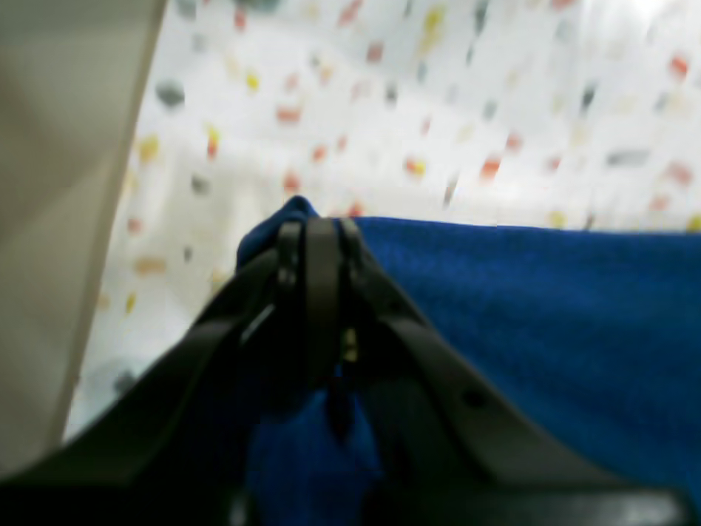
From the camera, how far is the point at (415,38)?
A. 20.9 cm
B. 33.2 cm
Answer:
A
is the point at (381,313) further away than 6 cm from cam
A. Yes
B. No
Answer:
A
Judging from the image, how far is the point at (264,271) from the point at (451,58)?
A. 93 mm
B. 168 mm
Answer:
B
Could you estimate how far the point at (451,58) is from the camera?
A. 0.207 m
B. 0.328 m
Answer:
A
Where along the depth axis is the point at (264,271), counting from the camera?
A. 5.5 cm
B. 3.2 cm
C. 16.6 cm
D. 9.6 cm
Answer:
D
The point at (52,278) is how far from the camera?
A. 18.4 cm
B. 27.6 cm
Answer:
A
